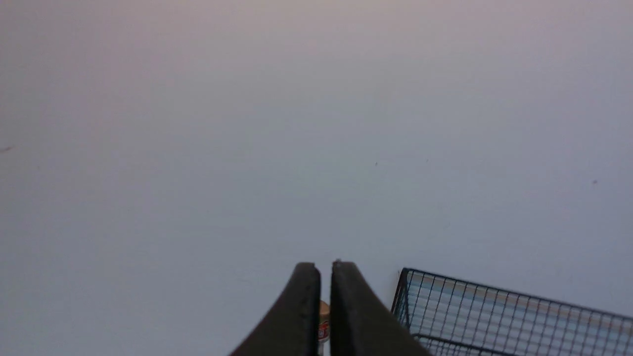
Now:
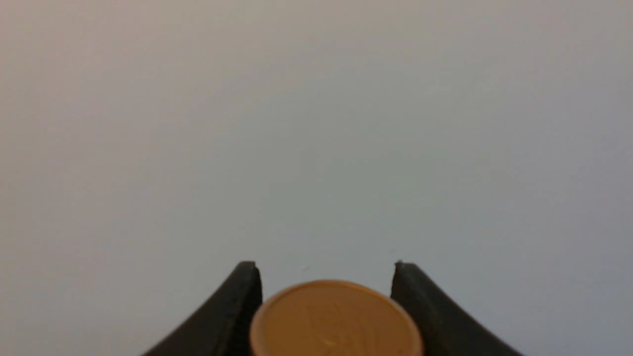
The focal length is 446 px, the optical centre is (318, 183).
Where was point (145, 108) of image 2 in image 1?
[317, 53]
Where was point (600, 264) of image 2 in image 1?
[554, 193]
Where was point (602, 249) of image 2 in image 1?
[556, 184]
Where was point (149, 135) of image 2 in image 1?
[315, 67]
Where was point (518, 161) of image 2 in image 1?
[511, 118]
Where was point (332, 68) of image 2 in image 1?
[418, 48]
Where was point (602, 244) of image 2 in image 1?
[556, 180]
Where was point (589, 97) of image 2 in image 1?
[552, 87]
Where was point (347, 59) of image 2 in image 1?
[427, 44]
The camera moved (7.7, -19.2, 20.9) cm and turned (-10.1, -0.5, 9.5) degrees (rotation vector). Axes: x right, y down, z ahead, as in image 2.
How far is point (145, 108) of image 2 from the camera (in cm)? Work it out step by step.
Match in image 1: (317, 53)
Lens distortion: small
Without the rotation = (317, 53) rotated by (10.1, 0.5, -9.5) degrees = (291, -36)
Shift in x = 291 - 145 = 146 px
Pixels from centre = 291 - 318 = -27 px
Depth = (focal length · move right - pixels from centre · move ahead) / shift = (446 · 7.7 - (-27) · 20.9) / 146 = (3434.2 - (-564.3)) / 146 = 3998.5 / 146 = 27.4 cm
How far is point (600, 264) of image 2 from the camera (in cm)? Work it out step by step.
Match in image 1: (554, 193)
Lens distortion: small
Without the rotation = (554, 193) rotated by (10.1, 0.5, -9.5) degrees = (555, 73)
Shift in y = 73 - 264 = -191 px
Pixels from centre = 73 - 183 = -110 px
Depth = (focal length · move down - pixels from centre · move ahead) / shift = (446 · (-19.2) - (-110) · 20.9) / (-191) = (-8563.2 - (-2299)) / (-191) = -6264.2 / (-191) = 32.8 cm
